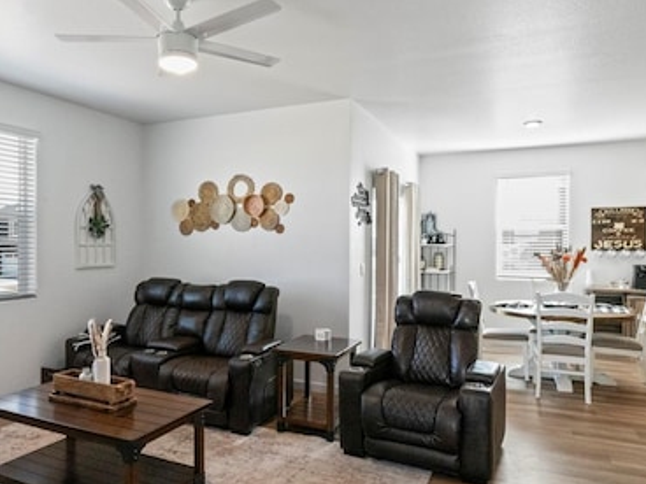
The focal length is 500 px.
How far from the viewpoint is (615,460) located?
11.1ft

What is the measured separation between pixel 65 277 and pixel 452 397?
141 inches

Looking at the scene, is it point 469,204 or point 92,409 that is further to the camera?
point 469,204

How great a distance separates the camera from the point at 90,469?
2.71 m

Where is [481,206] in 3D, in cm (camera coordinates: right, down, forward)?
(220, -49, 735)

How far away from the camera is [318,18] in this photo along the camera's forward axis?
301 cm

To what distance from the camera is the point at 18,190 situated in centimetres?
417

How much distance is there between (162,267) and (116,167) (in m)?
1.17

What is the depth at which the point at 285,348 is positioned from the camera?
3.85 m

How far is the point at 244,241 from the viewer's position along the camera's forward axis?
5.08m

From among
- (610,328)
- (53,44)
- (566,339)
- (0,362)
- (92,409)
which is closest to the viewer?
(92,409)

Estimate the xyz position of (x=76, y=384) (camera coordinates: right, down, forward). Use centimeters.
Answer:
(-139, 81, 270)

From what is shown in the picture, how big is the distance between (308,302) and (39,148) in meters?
2.83

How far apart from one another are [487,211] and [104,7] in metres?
5.81

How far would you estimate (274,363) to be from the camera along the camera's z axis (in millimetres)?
4036

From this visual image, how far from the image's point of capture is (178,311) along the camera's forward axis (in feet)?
15.2

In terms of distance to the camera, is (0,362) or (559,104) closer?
(0,362)

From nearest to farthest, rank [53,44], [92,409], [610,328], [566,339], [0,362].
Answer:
[92,409], [53,44], [0,362], [566,339], [610,328]

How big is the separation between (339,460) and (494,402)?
104 centimetres

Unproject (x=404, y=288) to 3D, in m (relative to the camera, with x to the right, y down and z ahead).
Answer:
(0.98, 0.58, 6.31)

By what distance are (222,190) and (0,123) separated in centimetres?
206

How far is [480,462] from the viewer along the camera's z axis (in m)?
2.93
